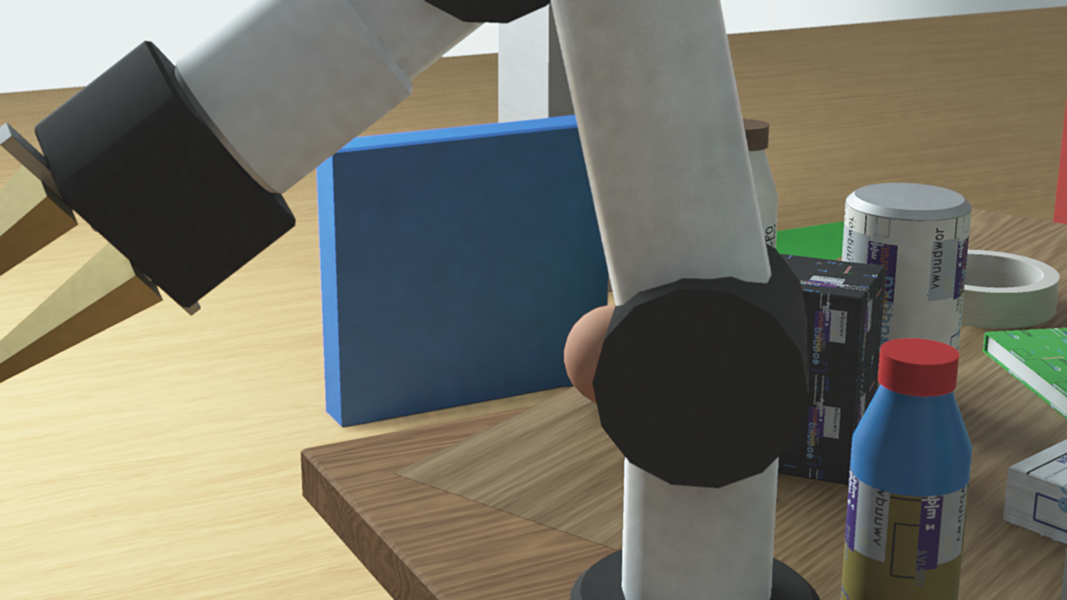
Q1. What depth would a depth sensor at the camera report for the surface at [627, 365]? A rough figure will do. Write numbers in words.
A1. Fifty-seven centimetres

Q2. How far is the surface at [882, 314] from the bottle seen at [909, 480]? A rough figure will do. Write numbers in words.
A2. Twenty-three centimetres

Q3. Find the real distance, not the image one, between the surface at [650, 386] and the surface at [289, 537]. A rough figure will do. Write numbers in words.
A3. One hundred sixty-three centimetres

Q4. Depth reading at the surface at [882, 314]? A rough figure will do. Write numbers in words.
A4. Eighty-five centimetres

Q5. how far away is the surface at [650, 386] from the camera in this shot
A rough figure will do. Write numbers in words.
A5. Fifty-seven centimetres

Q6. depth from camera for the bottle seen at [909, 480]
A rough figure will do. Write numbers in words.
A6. Sixty-three centimetres

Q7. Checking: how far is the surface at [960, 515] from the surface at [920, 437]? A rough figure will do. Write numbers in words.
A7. Four centimetres

